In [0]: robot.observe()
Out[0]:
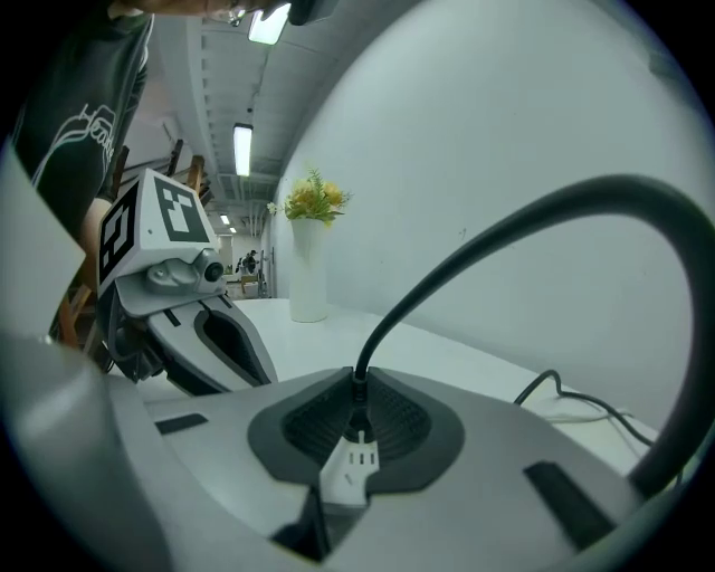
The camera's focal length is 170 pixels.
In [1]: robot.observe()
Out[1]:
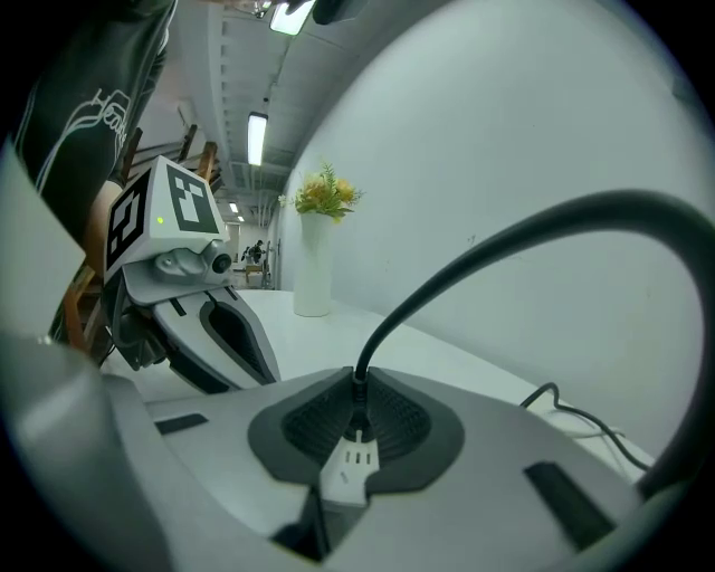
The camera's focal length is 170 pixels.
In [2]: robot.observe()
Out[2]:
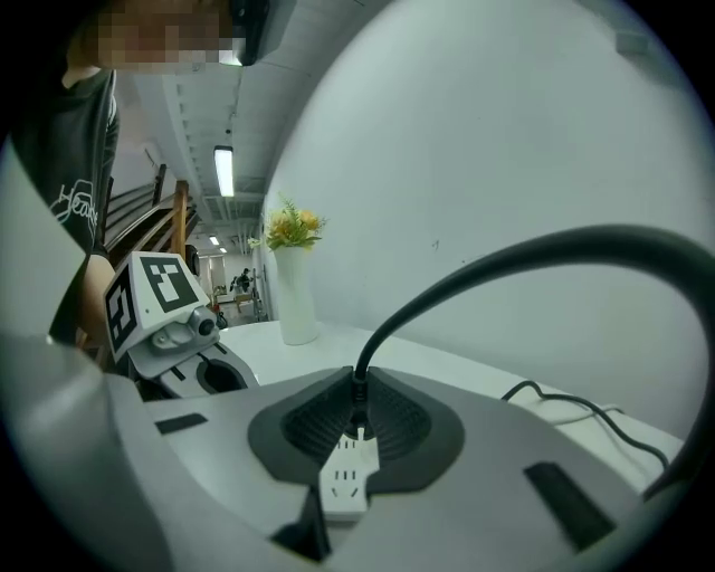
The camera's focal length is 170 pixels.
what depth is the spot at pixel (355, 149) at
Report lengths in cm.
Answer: 49.3 centimeters
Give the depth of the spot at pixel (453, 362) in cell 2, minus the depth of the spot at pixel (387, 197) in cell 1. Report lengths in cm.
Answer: -23.9 centimeters
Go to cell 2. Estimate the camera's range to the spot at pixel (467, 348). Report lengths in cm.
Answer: 27.9 centimeters
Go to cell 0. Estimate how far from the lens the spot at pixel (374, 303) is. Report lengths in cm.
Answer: 52.9 centimeters
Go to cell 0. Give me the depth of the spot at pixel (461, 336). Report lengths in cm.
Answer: 29.6 centimeters
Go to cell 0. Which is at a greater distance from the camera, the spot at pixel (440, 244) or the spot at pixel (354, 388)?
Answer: The spot at pixel (440, 244)
